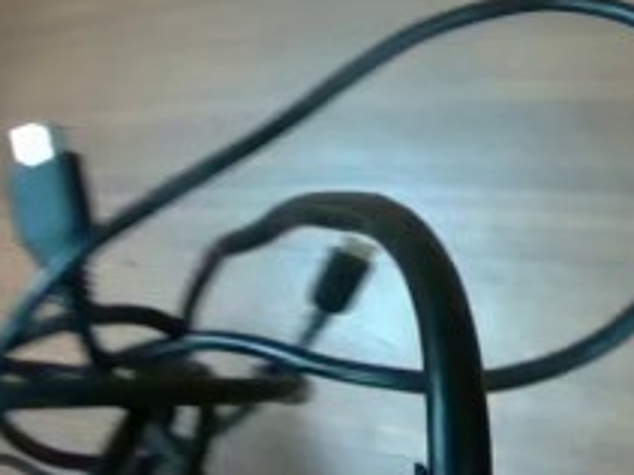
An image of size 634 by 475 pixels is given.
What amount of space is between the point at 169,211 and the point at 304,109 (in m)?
0.126

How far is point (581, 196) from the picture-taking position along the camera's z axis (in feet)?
1.671

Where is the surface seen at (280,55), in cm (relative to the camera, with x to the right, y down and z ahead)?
(-2.2, -12.4, 66.9)

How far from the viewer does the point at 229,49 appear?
701 mm

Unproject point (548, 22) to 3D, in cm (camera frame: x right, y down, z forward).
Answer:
(13.5, -12.5, 54.7)

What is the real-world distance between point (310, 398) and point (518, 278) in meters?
0.148

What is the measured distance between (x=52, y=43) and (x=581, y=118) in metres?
0.481

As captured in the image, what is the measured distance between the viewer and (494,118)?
1.819 feet

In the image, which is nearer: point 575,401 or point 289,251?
point 575,401

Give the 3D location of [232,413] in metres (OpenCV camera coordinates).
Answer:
(-0.048, 0.107, 0.619)

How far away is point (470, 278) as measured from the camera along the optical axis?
54.0 centimetres

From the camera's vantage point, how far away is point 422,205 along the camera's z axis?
57.1 centimetres

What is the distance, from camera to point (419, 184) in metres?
0.576

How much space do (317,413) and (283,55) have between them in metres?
0.242

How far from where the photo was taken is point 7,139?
831 millimetres

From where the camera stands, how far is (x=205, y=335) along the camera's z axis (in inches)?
23.62

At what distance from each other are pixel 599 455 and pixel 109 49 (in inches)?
19.68

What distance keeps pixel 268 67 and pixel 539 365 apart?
0.291 meters

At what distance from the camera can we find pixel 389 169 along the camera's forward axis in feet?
1.940
